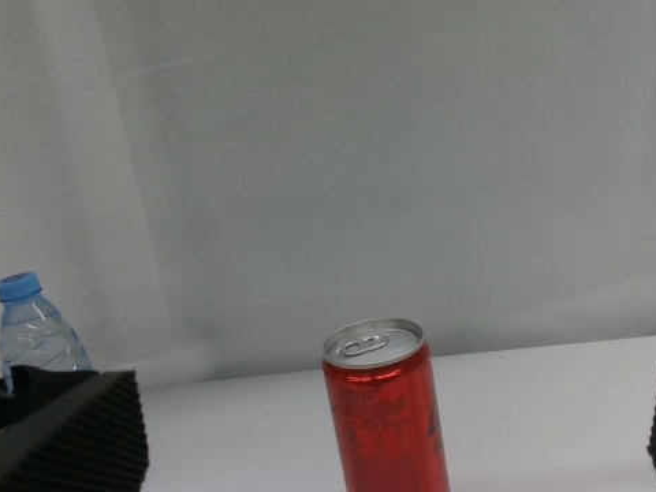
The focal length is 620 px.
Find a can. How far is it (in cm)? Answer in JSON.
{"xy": [376, 350], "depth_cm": 30.6}
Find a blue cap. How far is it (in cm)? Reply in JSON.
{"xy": [18, 286], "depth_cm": 49.9}
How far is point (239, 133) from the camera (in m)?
0.57
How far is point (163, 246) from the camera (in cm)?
60.3
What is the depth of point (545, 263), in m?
0.59
